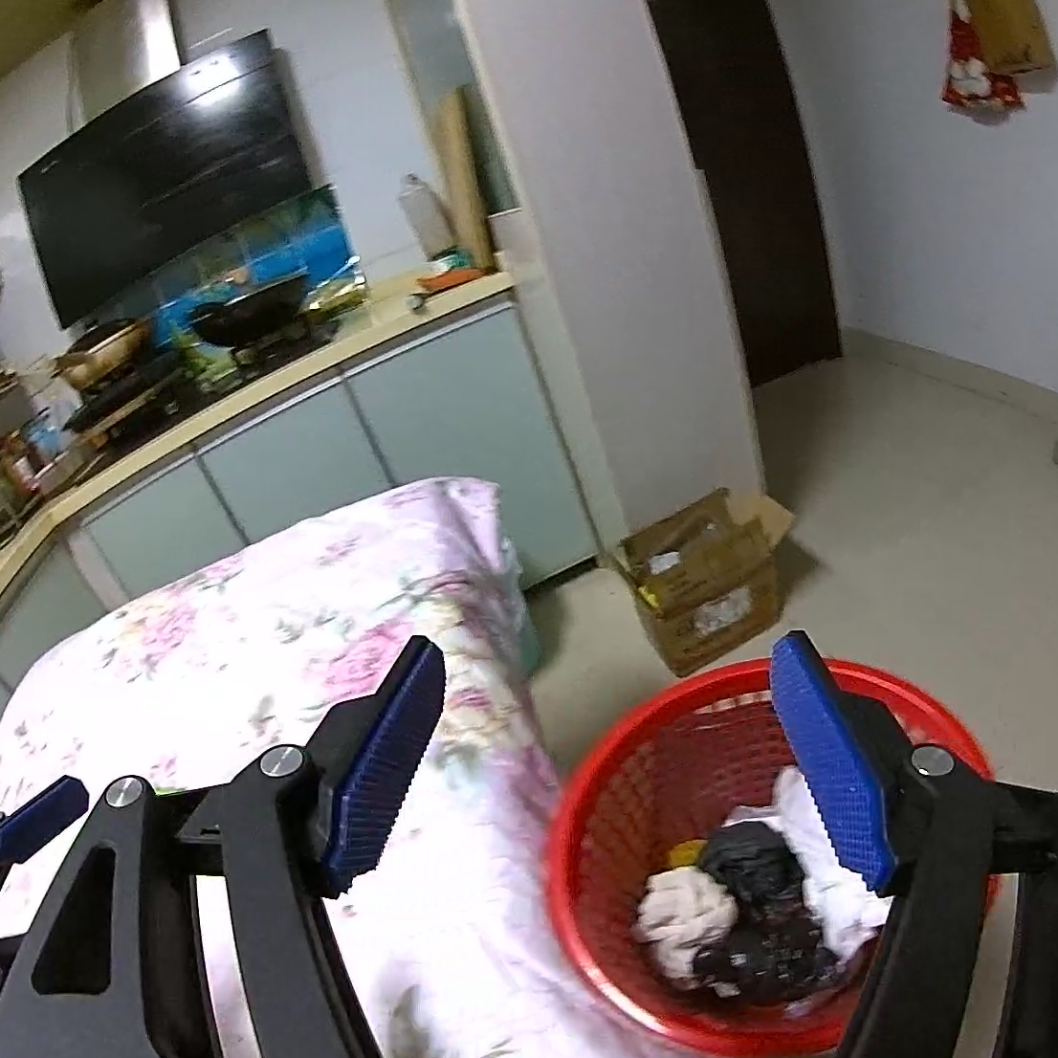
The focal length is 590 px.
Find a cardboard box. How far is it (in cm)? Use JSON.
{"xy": [700, 572], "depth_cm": 105.4}
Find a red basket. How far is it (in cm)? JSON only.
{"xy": [706, 749], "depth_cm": 31.0}
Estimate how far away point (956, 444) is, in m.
1.514
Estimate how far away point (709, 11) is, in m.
1.507
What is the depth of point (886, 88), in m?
1.399
